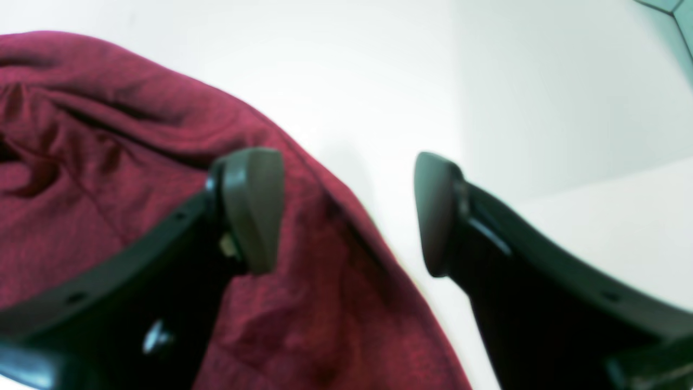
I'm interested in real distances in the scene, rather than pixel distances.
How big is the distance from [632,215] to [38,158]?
0.296 metres

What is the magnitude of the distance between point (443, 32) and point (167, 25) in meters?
0.168

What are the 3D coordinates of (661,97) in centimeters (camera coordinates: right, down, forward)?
(19.6, -6.2, 18.2)

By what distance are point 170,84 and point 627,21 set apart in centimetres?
29.3

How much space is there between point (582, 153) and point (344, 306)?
156 mm

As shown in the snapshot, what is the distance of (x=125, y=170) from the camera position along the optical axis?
0.139 metres

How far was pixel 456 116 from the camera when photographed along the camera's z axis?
0.168m

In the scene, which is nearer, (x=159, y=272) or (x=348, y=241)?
(x=159, y=272)

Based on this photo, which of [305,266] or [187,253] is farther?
[305,266]

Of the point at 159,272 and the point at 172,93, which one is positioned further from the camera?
the point at 172,93

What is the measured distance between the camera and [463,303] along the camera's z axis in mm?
138

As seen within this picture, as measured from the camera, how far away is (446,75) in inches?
6.95

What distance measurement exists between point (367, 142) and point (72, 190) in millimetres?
141

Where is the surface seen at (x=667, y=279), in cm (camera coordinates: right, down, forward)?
(16.1, 4.2, 14.7)

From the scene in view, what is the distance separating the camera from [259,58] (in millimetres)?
172

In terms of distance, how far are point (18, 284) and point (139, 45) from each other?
5.30 inches

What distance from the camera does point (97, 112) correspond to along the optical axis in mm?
143

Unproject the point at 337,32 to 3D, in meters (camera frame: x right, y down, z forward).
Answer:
(-0.007, -0.100, 0.181)

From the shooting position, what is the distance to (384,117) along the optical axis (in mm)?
165

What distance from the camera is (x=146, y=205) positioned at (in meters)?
0.133

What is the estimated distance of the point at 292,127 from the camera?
160mm
